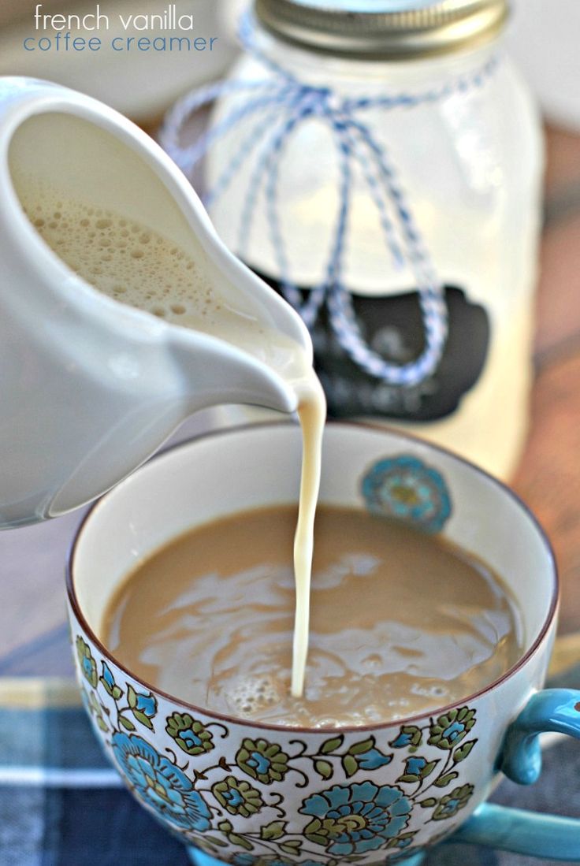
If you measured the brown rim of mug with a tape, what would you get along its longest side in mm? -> 108
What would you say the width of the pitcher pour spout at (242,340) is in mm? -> 28
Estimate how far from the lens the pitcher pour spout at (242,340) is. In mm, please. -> 401
